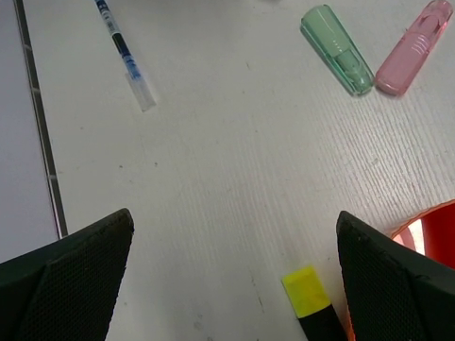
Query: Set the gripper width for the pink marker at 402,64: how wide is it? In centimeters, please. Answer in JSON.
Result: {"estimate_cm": 2.4}
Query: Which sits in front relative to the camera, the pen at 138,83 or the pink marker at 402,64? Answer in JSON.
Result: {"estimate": "pink marker"}
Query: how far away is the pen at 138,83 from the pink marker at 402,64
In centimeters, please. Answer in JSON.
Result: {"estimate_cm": 23.5}
